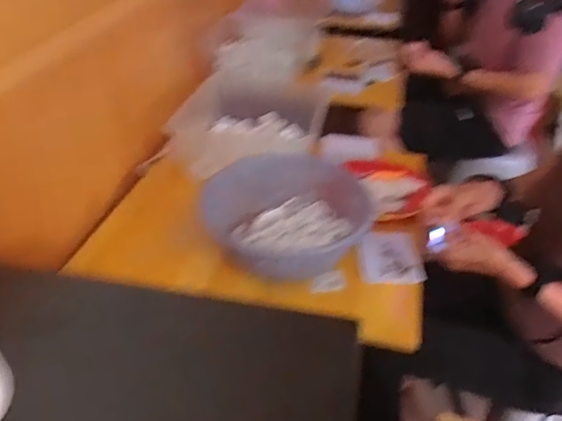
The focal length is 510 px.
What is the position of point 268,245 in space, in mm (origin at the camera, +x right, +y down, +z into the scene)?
(-22, 62, 899)

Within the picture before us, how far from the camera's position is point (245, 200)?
95.3cm

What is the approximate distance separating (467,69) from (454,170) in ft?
1.118

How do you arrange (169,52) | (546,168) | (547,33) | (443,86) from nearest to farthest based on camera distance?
(546,168) < (547,33) < (169,52) < (443,86)

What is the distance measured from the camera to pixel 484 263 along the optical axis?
776 mm

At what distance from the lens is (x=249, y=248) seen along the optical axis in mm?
902

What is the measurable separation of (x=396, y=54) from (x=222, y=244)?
3.502ft

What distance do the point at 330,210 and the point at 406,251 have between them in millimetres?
160

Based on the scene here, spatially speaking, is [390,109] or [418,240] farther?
[390,109]

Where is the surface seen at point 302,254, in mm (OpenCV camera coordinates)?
(36, 74, 864)

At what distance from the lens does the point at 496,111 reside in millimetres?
1523

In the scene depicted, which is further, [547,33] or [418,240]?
[547,33]

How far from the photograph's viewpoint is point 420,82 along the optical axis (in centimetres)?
165.4

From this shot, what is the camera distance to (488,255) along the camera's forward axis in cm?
77.3

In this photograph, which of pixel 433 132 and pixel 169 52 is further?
pixel 433 132

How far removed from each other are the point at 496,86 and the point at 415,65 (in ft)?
0.924

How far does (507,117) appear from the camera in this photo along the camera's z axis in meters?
1.539

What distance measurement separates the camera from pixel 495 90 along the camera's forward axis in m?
1.460

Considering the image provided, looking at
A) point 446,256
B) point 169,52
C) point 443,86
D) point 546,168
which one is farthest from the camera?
point 443,86

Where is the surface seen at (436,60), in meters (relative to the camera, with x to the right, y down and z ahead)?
(0.469, -0.451, 1.541)

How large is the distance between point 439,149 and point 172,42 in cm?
90.7

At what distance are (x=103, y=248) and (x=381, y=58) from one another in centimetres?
134.0

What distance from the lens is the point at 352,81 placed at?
1.546m
